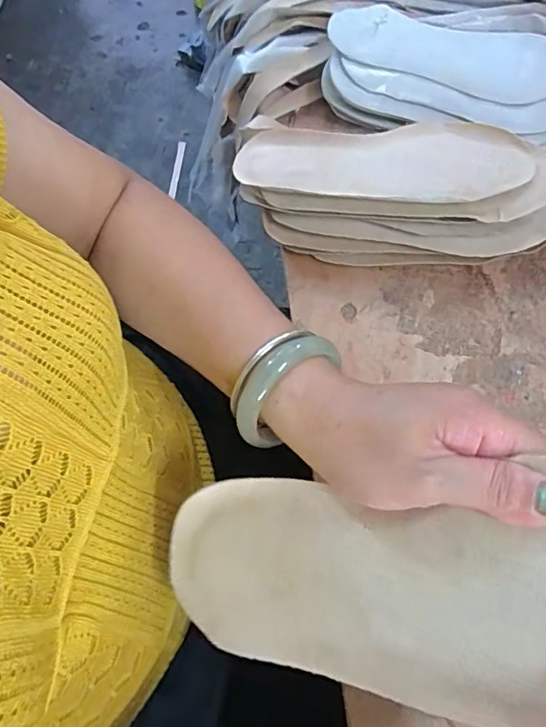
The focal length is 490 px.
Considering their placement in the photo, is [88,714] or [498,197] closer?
[88,714]

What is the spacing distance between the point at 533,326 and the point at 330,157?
0.210m

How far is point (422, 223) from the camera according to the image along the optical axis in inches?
14.32

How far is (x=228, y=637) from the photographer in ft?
0.845

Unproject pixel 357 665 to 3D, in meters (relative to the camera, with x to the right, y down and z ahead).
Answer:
(0.038, 0.125, 0.226)

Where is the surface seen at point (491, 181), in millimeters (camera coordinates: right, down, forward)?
(174, -146, 359)

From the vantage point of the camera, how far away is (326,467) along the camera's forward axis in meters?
0.233

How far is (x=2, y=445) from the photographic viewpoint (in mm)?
197

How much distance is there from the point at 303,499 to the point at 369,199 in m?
0.227

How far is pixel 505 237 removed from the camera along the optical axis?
36.2 cm

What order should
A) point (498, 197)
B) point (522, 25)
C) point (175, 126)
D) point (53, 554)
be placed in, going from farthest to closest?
point (175, 126) > point (522, 25) > point (498, 197) > point (53, 554)

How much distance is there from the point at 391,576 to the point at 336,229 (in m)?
0.248

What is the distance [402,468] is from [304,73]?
0.404m

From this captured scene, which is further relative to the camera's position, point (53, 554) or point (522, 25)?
point (522, 25)

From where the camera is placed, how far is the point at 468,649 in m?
0.211

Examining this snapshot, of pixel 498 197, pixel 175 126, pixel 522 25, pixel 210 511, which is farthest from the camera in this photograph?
pixel 175 126

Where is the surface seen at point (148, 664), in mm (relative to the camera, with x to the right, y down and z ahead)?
(-67, 165, 309)

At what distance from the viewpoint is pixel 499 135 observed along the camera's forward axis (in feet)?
1.254

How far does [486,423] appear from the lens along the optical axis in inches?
8.16

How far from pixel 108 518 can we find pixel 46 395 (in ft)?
0.282

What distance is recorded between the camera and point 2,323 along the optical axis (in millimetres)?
195

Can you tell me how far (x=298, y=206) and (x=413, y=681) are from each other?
0.297m
